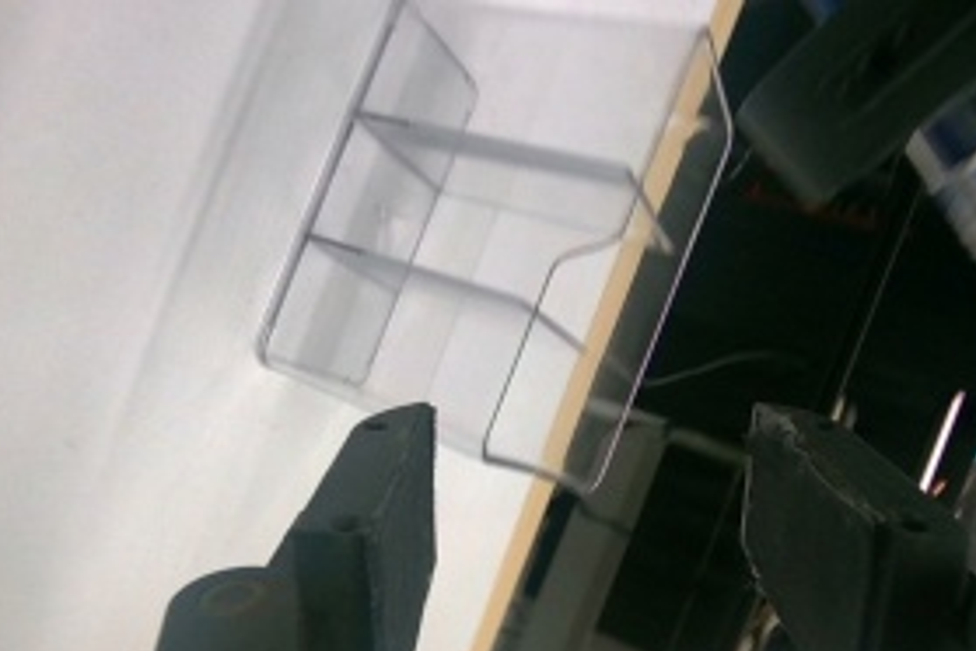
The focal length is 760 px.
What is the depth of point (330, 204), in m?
0.236
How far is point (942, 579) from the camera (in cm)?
7.2
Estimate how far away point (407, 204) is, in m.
0.224
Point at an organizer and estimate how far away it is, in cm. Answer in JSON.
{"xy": [526, 162], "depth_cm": 20.7}
